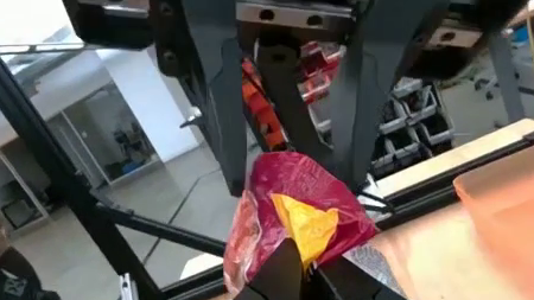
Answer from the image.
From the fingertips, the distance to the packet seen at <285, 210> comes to 1.5 cm.
